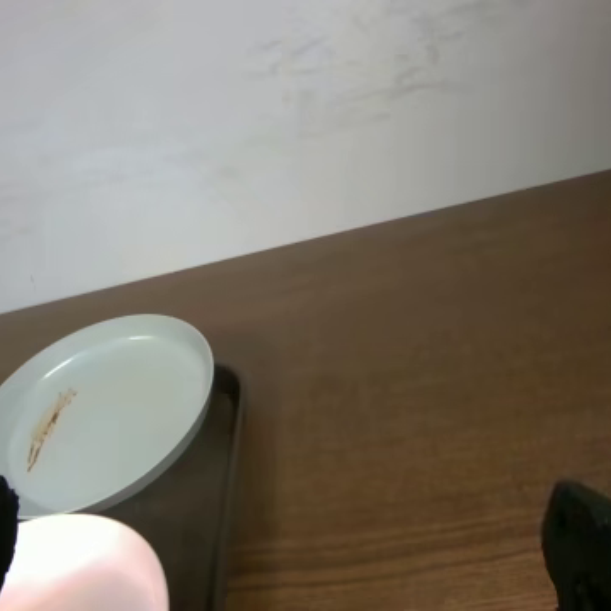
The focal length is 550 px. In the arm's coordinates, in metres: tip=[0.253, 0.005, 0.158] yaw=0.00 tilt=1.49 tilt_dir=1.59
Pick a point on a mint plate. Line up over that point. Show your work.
Mint plate: pixel (94, 408)
Where the gripper would land: below the image
Gap right in the image ≈ -0.186 m
Gap up in the image ≈ 0.256 m
Image right, in the arm's axes = (cos(yaw), sin(yaw)) = (cos(0.00), sin(0.00)) = (1.000, 0.000)
Image up, in the arm's axes = (-sin(yaw), cos(yaw)) = (0.000, 1.000)
Move = gap right · image right + gap up · image up = -0.186 · (1.000, 0.000) + 0.256 · (0.000, 1.000) = (-0.186, 0.256) m
Target = tip + move = (0.253, 0.005) + (-0.186, 0.256) = (0.067, 0.261) m
Distance to move = √((-0.186)² + 0.256²) = 0.316 m
Lined up before moving (within 0.02 m)? 0.316 ≥ 0.02, so no
